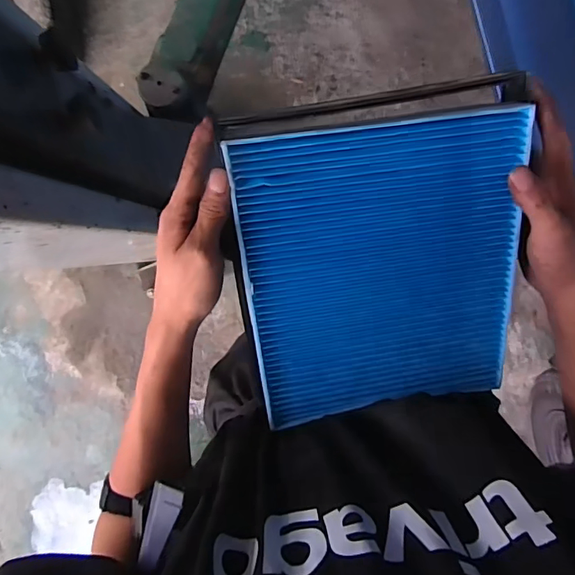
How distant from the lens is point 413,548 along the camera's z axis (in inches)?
10.35

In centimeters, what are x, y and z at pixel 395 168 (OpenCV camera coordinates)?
(8.0, -8.8, 34.3)

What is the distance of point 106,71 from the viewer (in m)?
1.375

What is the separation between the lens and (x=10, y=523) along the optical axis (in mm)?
1544

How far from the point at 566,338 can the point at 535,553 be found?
0.185 m

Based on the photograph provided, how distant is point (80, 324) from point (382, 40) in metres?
1.268

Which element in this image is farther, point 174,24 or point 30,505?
point 30,505

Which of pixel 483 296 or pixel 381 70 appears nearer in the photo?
pixel 483 296

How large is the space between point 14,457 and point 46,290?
57.7cm

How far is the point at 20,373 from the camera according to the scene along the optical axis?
1508mm

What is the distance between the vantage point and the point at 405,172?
345 mm

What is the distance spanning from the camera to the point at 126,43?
1.348 metres

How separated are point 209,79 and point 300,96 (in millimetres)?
468

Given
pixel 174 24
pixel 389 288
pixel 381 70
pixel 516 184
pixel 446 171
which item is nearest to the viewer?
pixel 516 184

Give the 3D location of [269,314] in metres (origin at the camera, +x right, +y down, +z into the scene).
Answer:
(-0.014, 0.022, 0.368)

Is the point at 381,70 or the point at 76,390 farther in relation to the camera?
the point at 76,390

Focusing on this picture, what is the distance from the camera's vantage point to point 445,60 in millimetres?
1392

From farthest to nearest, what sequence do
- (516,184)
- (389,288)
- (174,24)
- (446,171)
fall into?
1. (174,24)
2. (389,288)
3. (446,171)
4. (516,184)

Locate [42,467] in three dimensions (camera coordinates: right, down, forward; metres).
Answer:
(-0.814, 0.598, 1.539)

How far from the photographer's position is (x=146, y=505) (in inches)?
13.77

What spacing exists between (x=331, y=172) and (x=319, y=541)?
245 millimetres

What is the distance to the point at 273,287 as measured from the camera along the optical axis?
0.362 meters

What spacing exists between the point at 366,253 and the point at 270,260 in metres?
0.078
